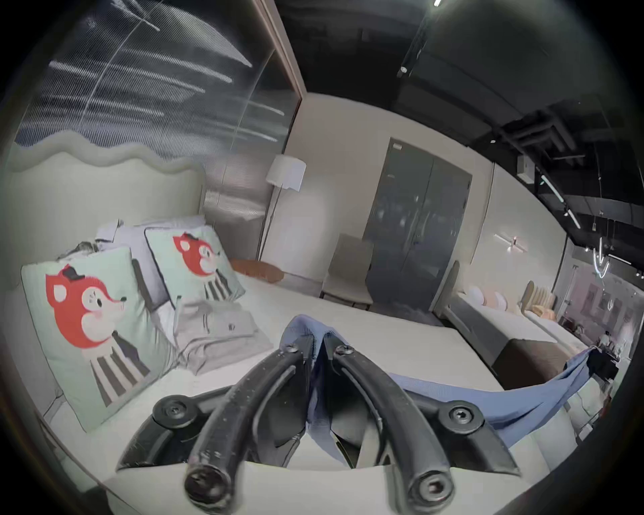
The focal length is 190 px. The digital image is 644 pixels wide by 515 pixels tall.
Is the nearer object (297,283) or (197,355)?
(197,355)

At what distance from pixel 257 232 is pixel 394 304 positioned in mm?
2283

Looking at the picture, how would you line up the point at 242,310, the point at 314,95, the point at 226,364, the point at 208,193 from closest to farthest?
the point at 226,364, the point at 242,310, the point at 208,193, the point at 314,95

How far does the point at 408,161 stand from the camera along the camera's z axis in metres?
2.299

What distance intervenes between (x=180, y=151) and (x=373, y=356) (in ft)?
4.838

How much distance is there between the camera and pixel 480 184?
2.224 m

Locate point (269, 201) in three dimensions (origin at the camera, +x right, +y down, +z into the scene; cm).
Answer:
(-72.4, -76.8, 246.8)

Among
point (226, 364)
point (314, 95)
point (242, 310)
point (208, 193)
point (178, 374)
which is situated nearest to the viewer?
point (178, 374)

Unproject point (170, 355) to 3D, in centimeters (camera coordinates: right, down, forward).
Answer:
(-43.8, 28.5, 38.6)

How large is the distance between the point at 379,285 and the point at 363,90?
299.1cm

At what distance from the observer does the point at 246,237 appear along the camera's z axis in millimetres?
2088

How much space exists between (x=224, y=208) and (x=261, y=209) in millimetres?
830

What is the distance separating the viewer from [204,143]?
963 millimetres

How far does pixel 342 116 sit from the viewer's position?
87.84 inches

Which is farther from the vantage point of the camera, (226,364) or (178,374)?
(226,364)

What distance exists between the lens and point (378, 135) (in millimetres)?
2253

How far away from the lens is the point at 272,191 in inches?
97.07

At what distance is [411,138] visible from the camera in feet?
7.263

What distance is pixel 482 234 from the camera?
7.798 ft

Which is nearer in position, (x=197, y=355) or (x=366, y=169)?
(x=197, y=355)

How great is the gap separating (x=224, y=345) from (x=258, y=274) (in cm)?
97.5

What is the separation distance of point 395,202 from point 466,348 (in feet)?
6.764

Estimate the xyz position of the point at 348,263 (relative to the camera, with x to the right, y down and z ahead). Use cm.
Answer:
(25.6, 6.3, 186.3)
